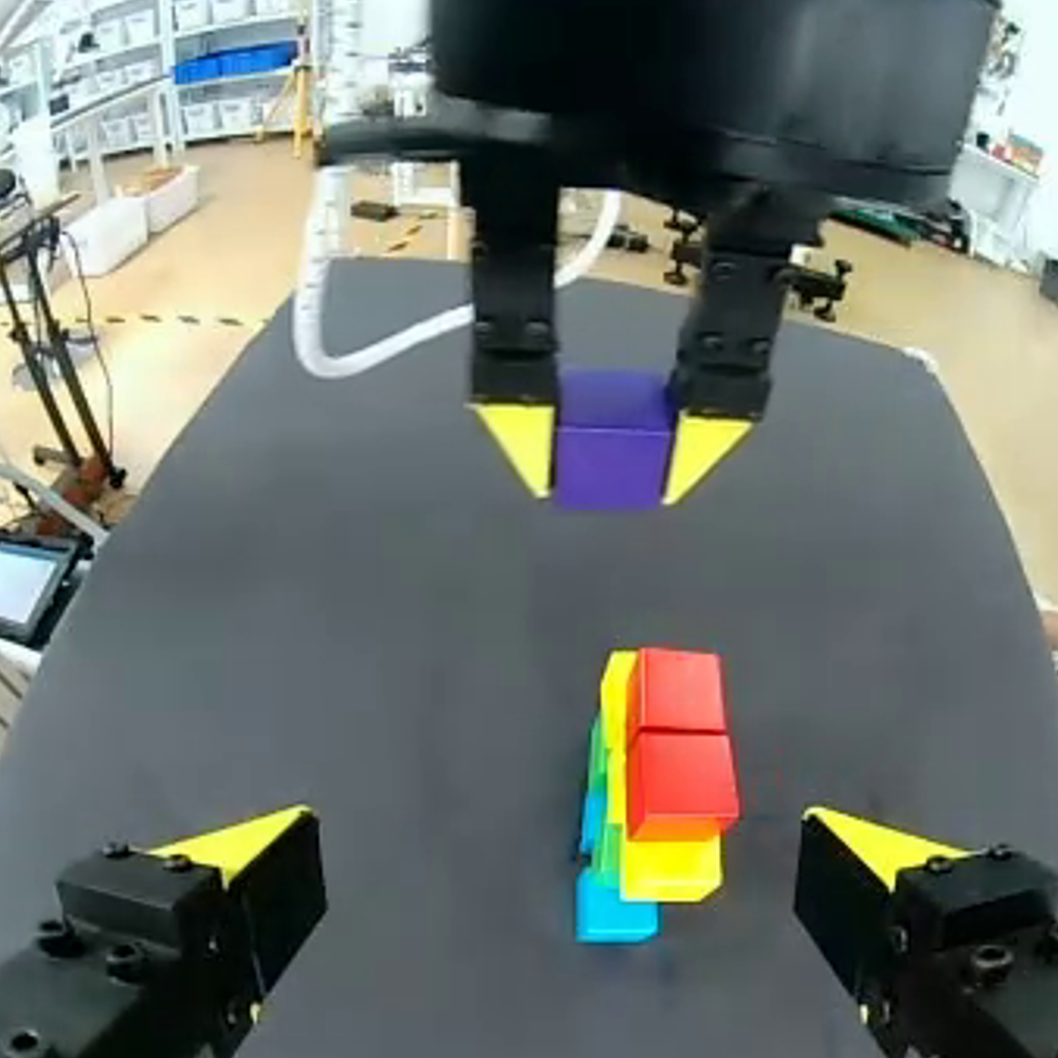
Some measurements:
Operator: For a 0.068 metres opening, is the purple cube at (x=615, y=421) narrow enough?
Robot: Yes
Operator: How far from the purple cube at (x=615, y=421) is the small red cube at (x=677, y=768)? Report lengths in m.
Robot: About 0.109 metres.
Operator: Range to the purple cube at (x=615, y=421)? Report lengths in m.
Robot: It's about 0.177 metres away.
Operator: What's the range from the camera to the small red cube at (x=677, y=768)? Report lengths in m.
Robot: Around 0.205 metres.
